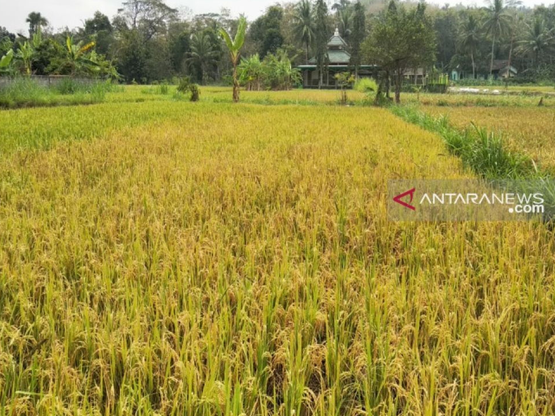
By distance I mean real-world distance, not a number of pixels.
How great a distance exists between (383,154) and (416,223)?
239 cm

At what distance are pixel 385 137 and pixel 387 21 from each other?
40.6 feet

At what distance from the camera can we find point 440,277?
2.06 metres

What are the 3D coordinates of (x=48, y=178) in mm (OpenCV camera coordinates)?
(-1994, -255, 3839)

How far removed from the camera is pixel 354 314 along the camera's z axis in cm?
172

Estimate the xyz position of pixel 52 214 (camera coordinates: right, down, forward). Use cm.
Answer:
(-143, 4, 280)

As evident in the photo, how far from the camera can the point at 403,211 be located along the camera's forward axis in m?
3.14

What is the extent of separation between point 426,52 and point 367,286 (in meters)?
16.5

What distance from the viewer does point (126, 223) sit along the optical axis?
2.67 m

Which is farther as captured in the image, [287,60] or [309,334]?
[287,60]

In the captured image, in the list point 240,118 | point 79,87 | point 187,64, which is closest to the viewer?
point 240,118

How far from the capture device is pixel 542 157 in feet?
14.7

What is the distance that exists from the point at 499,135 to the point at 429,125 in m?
4.23

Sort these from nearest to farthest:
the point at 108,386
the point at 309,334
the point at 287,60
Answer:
the point at 108,386
the point at 309,334
the point at 287,60

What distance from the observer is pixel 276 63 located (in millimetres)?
29683

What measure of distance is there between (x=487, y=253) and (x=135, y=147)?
4.72 m

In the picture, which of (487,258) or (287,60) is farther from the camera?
(287,60)

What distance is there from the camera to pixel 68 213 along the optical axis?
2819 mm

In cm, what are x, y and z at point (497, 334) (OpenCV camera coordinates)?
(74, 42, 147)

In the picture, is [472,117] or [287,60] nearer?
[472,117]

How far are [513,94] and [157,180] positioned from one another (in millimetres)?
26071

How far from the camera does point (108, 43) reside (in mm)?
42337

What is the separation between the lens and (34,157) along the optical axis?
492 centimetres
